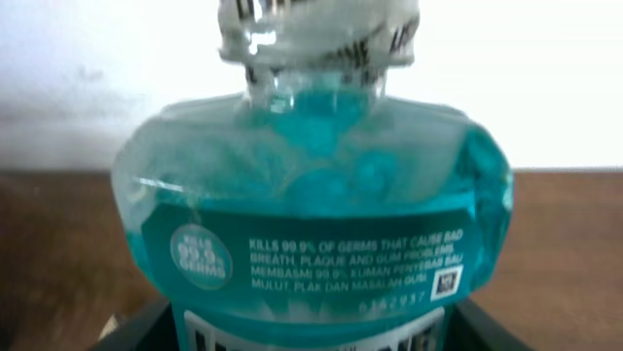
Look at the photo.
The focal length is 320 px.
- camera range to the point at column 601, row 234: 26.9 centimetres
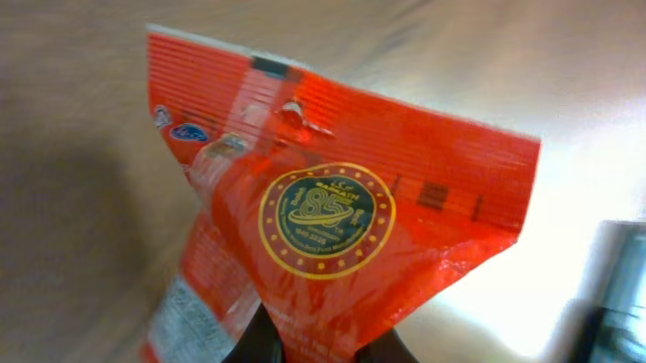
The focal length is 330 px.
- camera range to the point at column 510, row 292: 26.7 centimetres
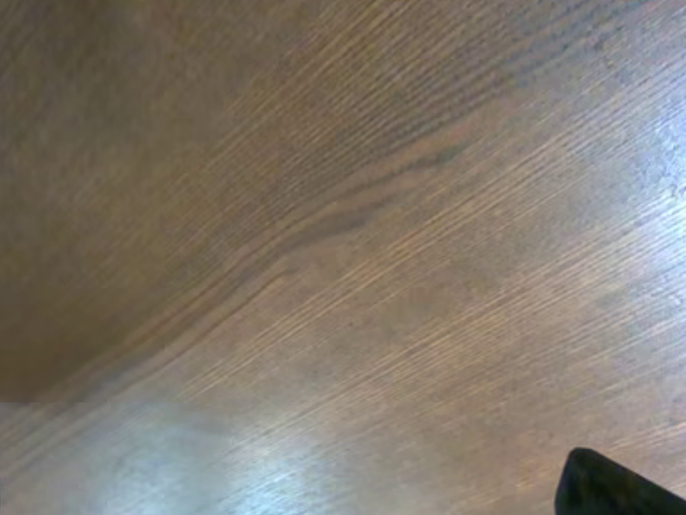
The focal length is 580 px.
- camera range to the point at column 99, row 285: 31.8 centimetres
